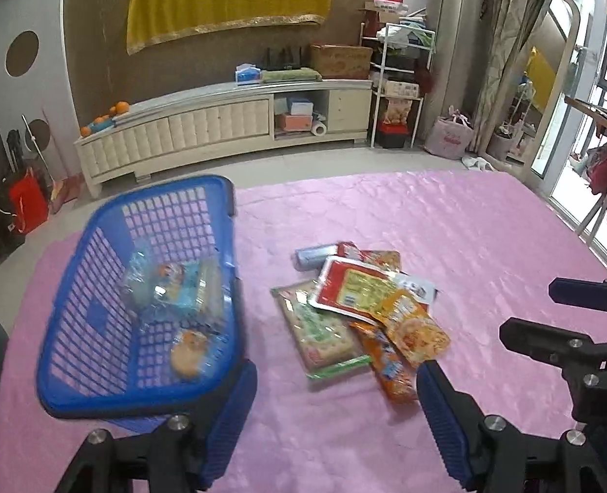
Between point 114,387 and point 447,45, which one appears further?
point 447,45

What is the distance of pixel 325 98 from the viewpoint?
152.3 cm

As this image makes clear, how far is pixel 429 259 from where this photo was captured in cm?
40.3

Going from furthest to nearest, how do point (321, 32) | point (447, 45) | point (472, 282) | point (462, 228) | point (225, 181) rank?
point (321, 32) > point (447, 45) > point (462, 228) > point (472, 282) > point (225, 181)

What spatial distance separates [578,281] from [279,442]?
0.901ft

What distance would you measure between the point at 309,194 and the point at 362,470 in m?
0.433

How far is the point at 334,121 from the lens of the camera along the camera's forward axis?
162.1 centimetres

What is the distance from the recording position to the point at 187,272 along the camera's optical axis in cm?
33.5

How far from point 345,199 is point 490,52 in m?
1.812

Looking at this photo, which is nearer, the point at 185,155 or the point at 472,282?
the point at 472,282

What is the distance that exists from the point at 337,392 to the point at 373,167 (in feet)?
4.707

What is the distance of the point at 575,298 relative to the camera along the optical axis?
0.134 meters

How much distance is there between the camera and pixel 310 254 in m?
0.381

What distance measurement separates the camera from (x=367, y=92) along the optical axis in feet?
5.029

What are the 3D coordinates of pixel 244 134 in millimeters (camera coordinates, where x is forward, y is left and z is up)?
(1524, 323, 610)

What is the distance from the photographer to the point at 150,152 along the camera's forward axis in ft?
4.588

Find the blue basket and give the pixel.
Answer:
[62,347]

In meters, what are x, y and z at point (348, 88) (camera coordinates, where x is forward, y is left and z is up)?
(1.491, -0.225, 0.892)
